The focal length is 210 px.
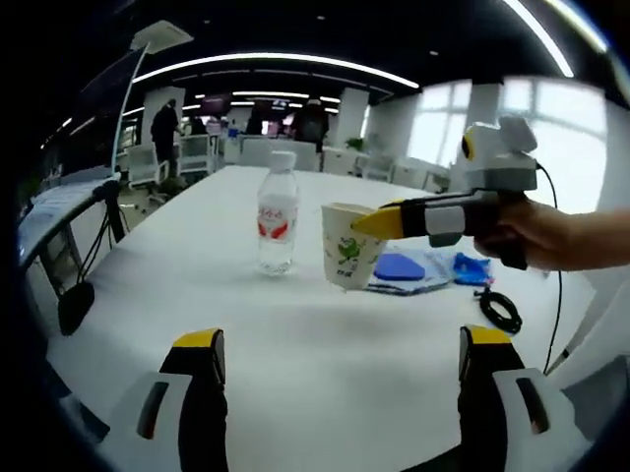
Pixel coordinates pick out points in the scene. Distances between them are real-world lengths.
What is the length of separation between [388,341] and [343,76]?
547.6 centimetres

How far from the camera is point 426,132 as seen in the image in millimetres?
3445

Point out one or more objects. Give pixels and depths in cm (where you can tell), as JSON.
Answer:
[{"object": "water bottle", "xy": [278, 218]}, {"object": "white tabletop", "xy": [295, 393], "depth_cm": 15.6}]

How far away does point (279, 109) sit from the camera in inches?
109.77

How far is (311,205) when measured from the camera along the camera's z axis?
610 millimetres

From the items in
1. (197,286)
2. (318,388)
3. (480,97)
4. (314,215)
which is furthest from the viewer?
(480,97)

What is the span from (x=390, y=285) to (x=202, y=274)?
0.964 feet

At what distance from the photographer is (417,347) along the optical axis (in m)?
0.225

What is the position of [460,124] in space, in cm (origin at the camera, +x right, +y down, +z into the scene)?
(203.8, -192.6, 256.6)

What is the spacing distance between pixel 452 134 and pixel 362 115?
116.35 inches

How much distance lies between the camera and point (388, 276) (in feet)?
1.099

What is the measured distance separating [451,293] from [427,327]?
11.8 centimetres

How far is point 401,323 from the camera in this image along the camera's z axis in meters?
0.260

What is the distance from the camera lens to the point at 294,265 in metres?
0.338

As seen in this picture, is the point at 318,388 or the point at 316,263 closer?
the point at 318,388

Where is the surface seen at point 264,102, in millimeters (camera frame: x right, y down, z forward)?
(-1141, -2239, 2669)

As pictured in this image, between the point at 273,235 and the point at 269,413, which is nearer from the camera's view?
the point at 269,413

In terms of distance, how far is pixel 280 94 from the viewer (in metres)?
4.292
